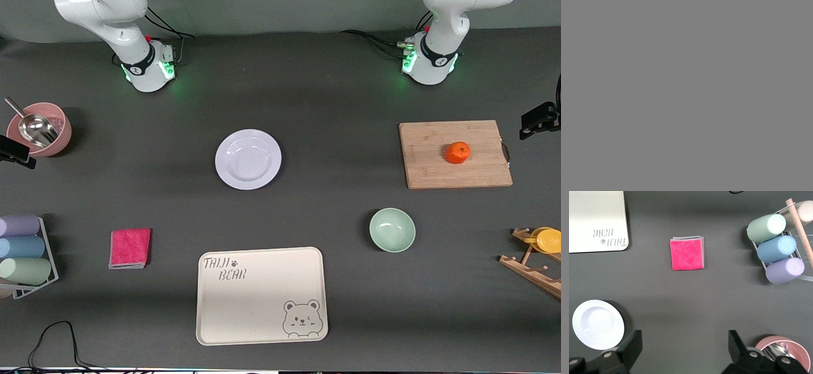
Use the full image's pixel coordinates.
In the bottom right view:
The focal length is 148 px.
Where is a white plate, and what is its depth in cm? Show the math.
Position in the image: (598, 324)
Edge pixels: (572, 324), (624, 324)
Span in pixels = 624 - 572 = 52 px
Physical span: about 22.5 cm
Distance = focal length * physical span / span in pixels = 148 * 22.5 / 52 = 64.0 cm
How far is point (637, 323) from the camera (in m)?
0.63
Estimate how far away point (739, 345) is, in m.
0.12
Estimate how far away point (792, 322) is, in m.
0.59
